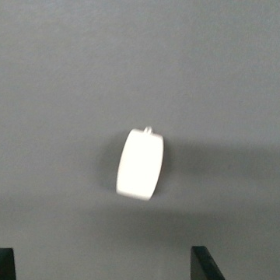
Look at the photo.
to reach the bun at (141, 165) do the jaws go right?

Yes

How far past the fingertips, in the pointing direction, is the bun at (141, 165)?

Close to 10.8 cm.

